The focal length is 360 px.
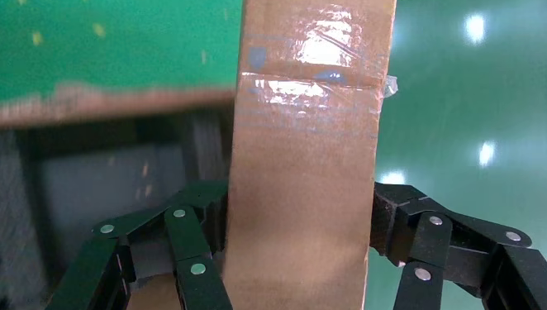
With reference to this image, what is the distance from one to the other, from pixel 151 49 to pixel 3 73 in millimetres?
195

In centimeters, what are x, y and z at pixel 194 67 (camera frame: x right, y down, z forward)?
(-12.5, -13.9, 57.1)

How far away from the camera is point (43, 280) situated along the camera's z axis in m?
0.43

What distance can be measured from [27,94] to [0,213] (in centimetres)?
17.2

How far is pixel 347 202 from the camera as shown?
126 millimetres

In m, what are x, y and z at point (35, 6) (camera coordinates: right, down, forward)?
(-0.324, -0.203, 0.487)

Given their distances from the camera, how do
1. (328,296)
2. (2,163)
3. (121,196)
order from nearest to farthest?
(328,296)
(2,163)
(121,196)

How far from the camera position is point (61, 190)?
52.7 cm

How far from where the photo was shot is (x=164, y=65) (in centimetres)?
55.4

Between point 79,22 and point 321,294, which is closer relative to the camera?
point 321,294

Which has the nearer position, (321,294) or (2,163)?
(321,294)

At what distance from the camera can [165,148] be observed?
58.0 cm

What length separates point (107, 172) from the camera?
55.3cm

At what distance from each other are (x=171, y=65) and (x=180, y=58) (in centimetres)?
1.9

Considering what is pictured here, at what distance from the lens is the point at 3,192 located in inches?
15.96

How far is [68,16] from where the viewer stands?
1.648 ft

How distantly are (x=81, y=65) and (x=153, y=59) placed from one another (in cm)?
10.0
